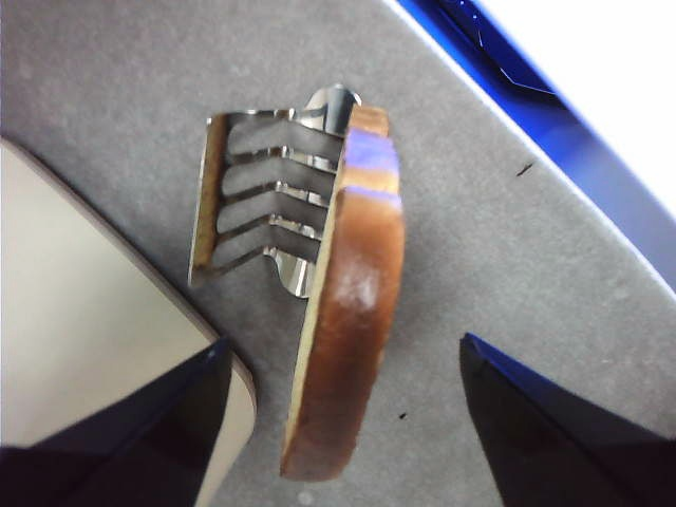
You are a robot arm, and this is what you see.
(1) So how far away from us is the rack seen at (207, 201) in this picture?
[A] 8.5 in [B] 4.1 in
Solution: [A]
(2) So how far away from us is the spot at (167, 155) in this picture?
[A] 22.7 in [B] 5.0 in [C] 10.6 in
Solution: [C]
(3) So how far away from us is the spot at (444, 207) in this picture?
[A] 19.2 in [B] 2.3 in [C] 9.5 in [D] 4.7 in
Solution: [C]
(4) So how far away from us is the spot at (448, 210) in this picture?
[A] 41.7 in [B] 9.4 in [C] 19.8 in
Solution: [B]
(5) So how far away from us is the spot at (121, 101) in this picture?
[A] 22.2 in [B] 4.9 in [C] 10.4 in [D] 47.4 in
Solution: [C]
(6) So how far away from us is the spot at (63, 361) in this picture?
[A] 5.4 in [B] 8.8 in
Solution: [B]
